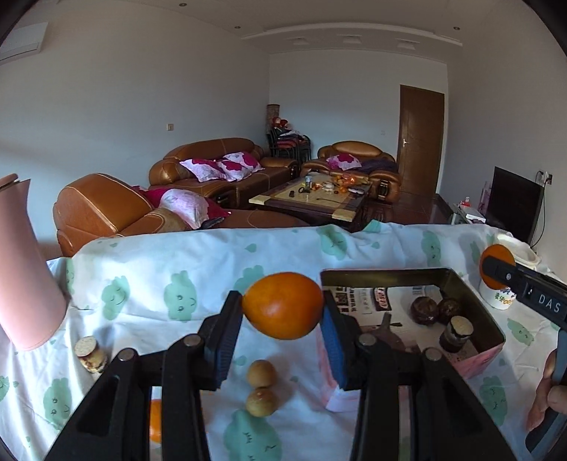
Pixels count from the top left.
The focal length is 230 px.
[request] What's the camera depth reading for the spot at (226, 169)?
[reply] Estimated at 2.50 m.
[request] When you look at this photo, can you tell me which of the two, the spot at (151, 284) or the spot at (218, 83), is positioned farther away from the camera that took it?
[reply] The spot at (218, 83) is deeper.
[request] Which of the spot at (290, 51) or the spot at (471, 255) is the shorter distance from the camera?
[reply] the spot at (471, 255)
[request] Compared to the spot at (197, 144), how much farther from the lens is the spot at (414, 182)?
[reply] 1.23 m behind.
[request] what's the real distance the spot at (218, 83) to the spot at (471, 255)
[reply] I get 3.66 m.
